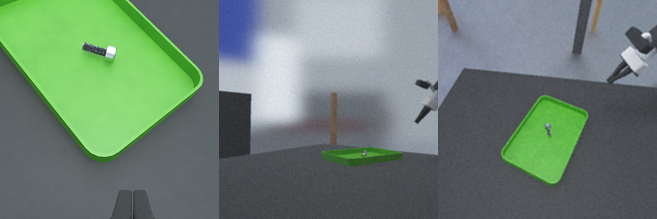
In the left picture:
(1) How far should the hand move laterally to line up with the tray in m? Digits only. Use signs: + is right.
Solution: -0.063
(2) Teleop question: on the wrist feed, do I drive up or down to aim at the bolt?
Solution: up
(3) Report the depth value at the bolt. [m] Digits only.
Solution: 0.335
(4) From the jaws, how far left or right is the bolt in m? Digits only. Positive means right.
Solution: -0.043
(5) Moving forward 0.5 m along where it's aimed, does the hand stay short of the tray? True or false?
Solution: false
